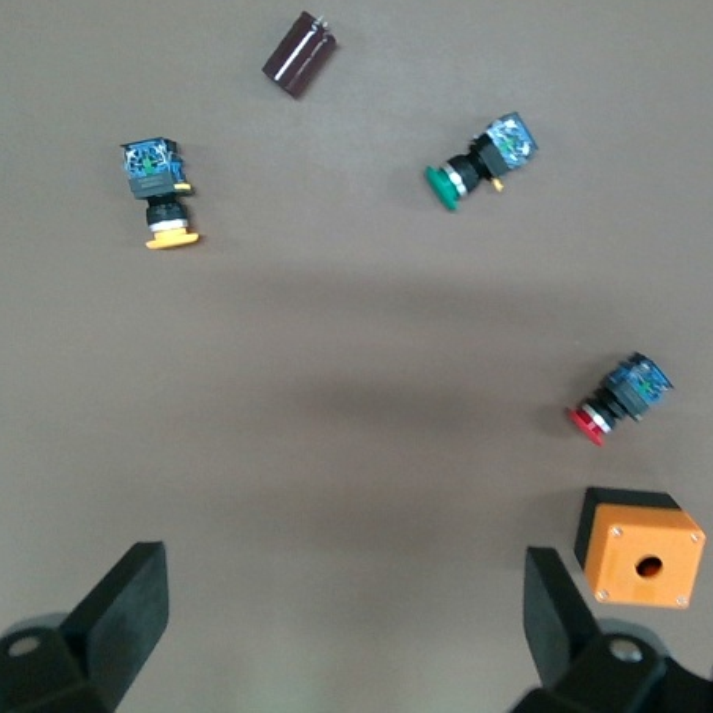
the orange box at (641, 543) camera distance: 48.4 centimetres
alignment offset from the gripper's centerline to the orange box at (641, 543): right: 21.3 centimetres, down: 14.1 centimetres
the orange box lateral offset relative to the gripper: right: 21.3 centimetres
